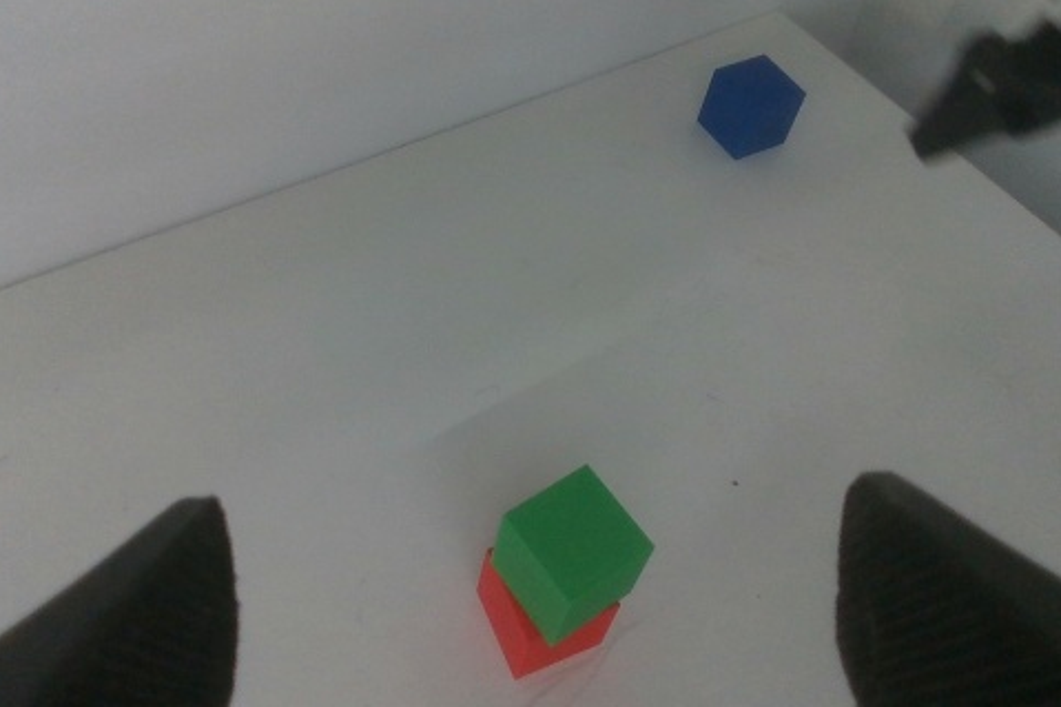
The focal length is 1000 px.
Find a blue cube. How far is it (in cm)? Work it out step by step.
Position in the image: (756, 96)
Endpoints: (716, 140), (783, 72)
Size in pixels = √((783 − 716)² + (140 − 72)²) = 95 px
Real size ≈ 7.2 cm
Distance from the camera = focal length × real size / size in pixels = 1000 × 7.2 / 95 = 75.8 cm
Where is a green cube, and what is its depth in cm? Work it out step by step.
Position in the image: (572, 548)
Endpoints: (533, 497), (607, 605)
Size in pixels = √((607 − 533)² + (605 − 497)²) = 131 px
Real size ≈ 5.9 cm
Distance from the camera = focal length × real size / size in pixels = 1000 × 5.9 / 131 = 45.0 cm
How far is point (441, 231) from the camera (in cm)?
71.3
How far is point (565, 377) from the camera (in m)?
0.645
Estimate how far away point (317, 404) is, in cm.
61.6
